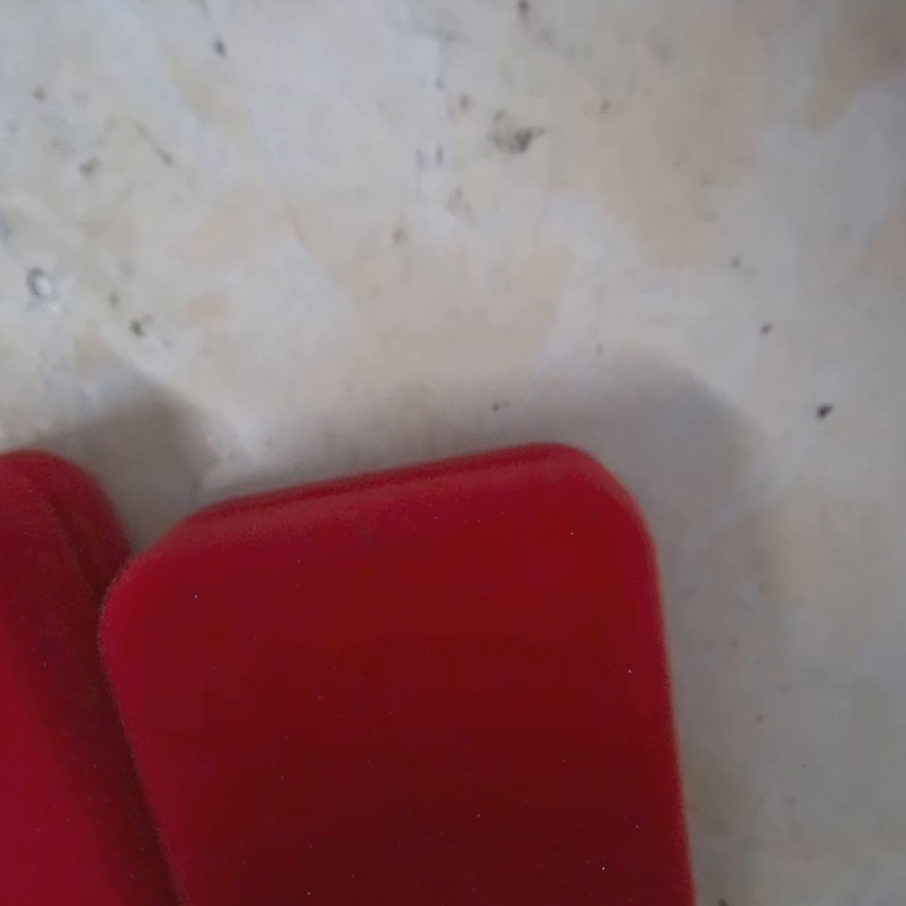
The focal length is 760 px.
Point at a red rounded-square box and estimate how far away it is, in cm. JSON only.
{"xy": [382, 650], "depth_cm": 7.1}
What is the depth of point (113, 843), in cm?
7.8
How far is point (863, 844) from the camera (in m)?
0.10
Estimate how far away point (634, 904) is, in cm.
7.7
